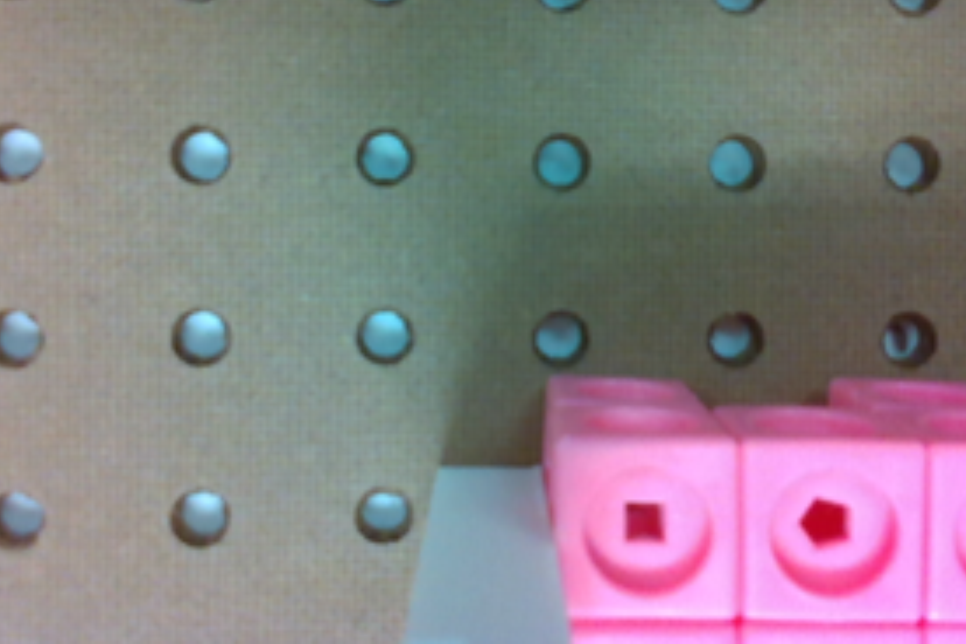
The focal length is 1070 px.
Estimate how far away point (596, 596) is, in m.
0.116
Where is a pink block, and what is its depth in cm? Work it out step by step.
Location: (831, 477)
Opposite edges: (743, 514), (922, 514)
Size in the image = 922 - 743 = 179 px
Real size ≈ 1.9 cm
Depth = focal length * real size / size in the image = 1070 * 1.9 / 179 = 11.4 cm
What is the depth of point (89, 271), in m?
0.149
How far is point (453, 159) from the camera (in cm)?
15.2
